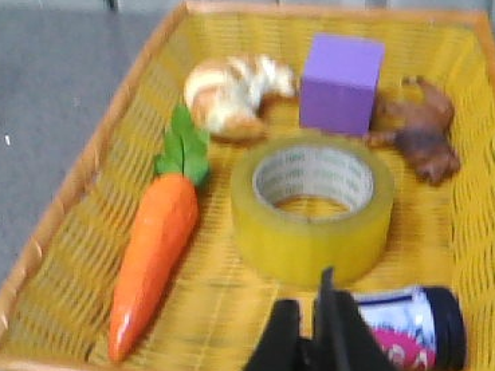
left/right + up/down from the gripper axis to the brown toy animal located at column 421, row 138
It's 85 mm to the right and 86 mm down.
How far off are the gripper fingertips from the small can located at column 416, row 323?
249 mm.
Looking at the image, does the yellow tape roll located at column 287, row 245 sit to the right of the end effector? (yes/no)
no
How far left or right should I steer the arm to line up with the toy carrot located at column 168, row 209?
It's 95 mm to the left.
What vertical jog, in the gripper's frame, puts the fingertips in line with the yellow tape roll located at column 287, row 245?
Shift 117 mm down.
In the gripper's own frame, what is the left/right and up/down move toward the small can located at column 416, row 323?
The alignment correction needed for the small can located at column 416, row 323 in the gripper frame is 56 mm to the right and 132 mm down.
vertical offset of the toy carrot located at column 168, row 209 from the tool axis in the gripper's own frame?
The up/down move of the end effector in its own frame that lines it up with the toy carrot located at column 168, row 209 is 111 mm down.
